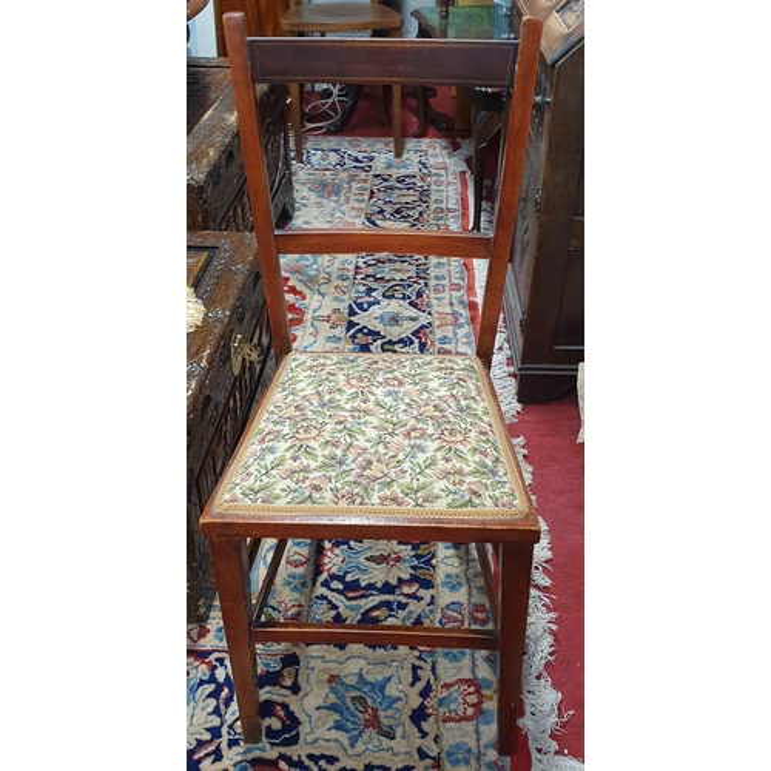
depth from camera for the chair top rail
The distance between the lens and the chair top rail is 4.6 ft.
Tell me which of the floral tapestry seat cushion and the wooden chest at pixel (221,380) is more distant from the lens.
Of the floral tapestry seat cushion and the wooden chest at pixel (221,380), the one farther from the camera is the wooden chest.
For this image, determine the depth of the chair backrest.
The z-distance from the camera to the chair backrest is 4.6 ft.
